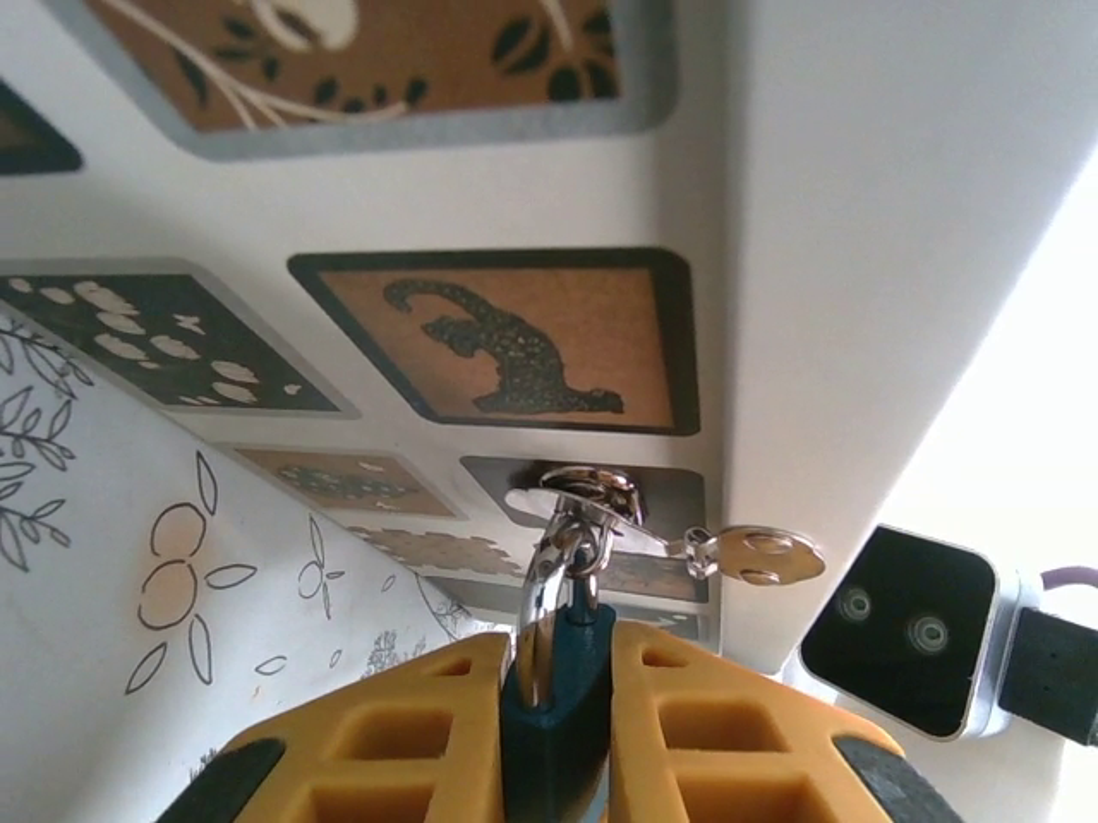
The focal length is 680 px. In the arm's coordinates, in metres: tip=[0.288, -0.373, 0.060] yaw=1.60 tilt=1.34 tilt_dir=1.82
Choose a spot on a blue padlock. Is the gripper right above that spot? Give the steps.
Blue padlock: pixel (556, 727)
Where the gripper would land: (259, 623)
Error right in the picture ≈ -0.020 m, ignoring height (the point only appears right of the landing spot because of the viewpoint)
Error up in the picture ≈ 0.007 m, ignoring height (the point only appears below the landing spot because of the viewpoint)
Picture right, in the arm's axes = (cos(yaw), sin(yaw)) = (cos(1.60), sin(1.60)) = (-0.029, 1.000)
Picture up, in the arm's axes = (-sin(yaw), cos(yaw)) = (-1.000, -0.029)
Move = error right × picture right + error up × picture up = -0.020 × (-0.029, 1.000) + 0.007 × (-1.000, -0.029) = (-0.006, -0.020) m
New position = tip + move = (0.288, -0.373) + (-0.006, -0.020) = (0.282, -0.393) m
Length of the move = √((-0.006)² + (-0.020)²) = 0.021 m
Lined up (within 0.02 m)? 0.021 ≥ 0.02, so no
